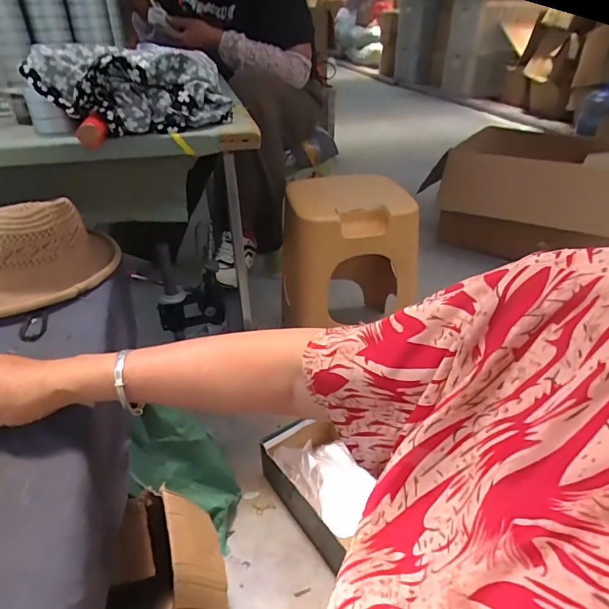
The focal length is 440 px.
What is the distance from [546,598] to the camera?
0.15 metres

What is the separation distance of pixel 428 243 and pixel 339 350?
1.60 m

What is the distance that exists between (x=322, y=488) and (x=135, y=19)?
119.6cm

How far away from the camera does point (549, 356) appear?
185 millimetres

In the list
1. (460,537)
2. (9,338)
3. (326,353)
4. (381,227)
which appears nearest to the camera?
(460,537)

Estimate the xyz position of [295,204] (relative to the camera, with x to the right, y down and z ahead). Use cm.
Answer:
(-2.1, -23.2, 102.4)

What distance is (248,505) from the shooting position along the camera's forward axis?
2.903ft

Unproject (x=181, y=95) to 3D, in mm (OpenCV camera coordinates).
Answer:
(-166, -282, 596)

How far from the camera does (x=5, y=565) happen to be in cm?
32.8

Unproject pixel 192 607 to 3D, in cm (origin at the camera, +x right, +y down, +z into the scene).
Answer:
(-13.6, 36.8, 53.6)

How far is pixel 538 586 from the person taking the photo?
159 mm

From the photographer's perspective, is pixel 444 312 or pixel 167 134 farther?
pixel 167 134

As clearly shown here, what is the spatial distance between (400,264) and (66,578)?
0.87 meters

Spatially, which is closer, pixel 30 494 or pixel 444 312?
pixel 444 312

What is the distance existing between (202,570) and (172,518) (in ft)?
0.25

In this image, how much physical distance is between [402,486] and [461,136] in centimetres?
271.7

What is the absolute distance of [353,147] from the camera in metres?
2.74

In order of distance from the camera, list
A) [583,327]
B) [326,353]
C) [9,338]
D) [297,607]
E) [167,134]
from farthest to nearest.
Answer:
[297,607], [167,134], [9,338], [326,353], [583,327]

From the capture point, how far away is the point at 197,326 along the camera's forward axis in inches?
44.58

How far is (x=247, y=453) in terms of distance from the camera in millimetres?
949

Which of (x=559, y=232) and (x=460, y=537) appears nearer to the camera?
(x=460, y=537)

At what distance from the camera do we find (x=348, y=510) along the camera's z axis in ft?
2.75

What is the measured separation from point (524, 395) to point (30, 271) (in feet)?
1.98
